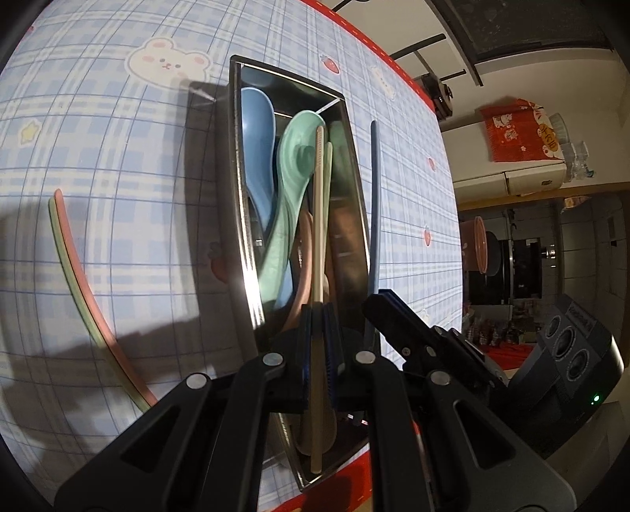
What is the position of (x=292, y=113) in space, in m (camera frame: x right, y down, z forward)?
(-0.018, -0.111, 0.169)

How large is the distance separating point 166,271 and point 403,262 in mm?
250

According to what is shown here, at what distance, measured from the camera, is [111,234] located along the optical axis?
0.093 m

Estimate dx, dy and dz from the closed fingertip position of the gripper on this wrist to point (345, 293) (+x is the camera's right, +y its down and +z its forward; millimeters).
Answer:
(23, -5, 47)

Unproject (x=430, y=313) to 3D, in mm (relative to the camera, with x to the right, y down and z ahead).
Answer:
(177, 93, 335)

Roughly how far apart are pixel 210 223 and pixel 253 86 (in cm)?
9.3

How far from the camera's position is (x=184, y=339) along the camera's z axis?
0.380 feet

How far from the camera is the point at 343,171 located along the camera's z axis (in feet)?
0.550

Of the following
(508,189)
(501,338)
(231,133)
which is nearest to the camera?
(231,133)

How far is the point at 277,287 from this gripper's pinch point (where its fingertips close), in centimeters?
2.6

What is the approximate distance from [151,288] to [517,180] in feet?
6.265

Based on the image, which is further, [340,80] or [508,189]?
[508,189]

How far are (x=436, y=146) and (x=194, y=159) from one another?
48.7 centimetres

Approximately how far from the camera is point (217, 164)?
5.21 inches

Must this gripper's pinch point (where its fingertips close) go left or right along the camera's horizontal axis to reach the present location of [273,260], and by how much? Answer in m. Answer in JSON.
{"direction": "left", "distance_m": 0.022}

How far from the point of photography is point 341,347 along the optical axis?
8.7cm

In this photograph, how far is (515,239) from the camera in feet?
8.286

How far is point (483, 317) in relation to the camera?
107.87 inches

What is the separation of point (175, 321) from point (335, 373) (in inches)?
3.64

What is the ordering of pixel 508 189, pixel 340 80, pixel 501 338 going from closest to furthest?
pixel 340 80, pixel 508 189, pixel 501 338

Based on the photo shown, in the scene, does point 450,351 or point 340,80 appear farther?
point 340,80

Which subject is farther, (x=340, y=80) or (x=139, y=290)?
(x=340, y=80)

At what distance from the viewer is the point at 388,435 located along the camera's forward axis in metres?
0.046

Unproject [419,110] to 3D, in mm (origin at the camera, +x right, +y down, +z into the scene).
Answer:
(218, -297, 408)

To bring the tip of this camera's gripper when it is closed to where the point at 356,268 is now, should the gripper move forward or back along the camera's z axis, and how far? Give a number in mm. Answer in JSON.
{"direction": "forward", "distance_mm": 39}

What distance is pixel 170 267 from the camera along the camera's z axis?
11.6 centimetres

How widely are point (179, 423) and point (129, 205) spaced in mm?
109
